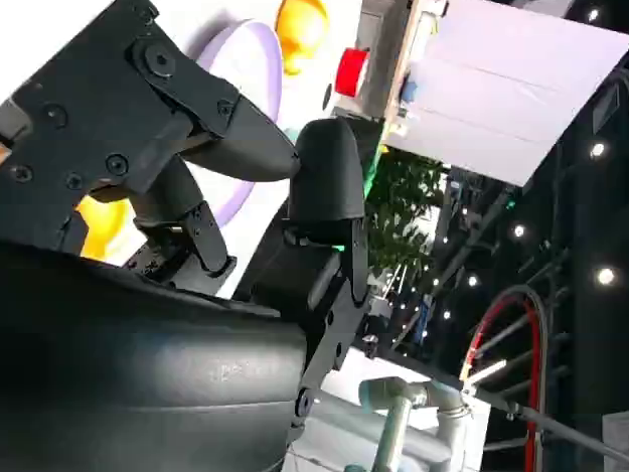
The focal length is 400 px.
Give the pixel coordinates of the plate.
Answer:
[249, 75]

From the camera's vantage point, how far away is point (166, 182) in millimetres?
119

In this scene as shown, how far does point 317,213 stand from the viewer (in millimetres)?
137

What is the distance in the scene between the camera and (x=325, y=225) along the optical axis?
137 millimetres

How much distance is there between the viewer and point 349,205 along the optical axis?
5.39 inches

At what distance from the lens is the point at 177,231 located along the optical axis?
12.9 cm
